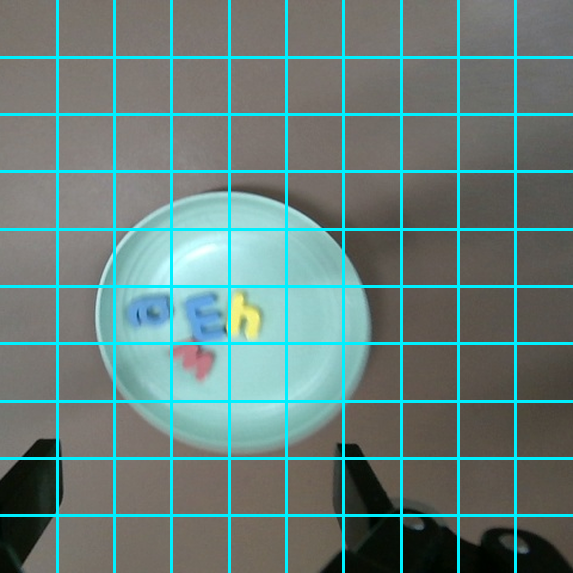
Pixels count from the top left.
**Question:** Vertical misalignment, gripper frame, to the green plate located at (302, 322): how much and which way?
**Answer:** Up by 22 mm

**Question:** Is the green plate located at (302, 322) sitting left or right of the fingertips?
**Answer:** Right

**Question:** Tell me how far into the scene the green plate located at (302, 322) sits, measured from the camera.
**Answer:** 348 mm

